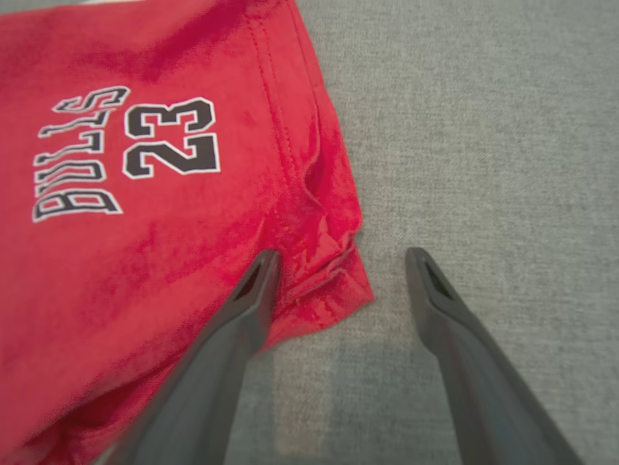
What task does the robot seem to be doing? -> Handling or folding clothing
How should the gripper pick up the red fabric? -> Pinch an edge gently and lift slowly
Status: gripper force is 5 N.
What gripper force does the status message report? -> The reported gripper force is 5 N.
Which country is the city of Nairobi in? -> Nairobi is in Kenya.
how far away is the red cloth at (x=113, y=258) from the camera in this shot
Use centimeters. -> 9.7 cm
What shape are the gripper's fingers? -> They are long and narrow with rounded tips.
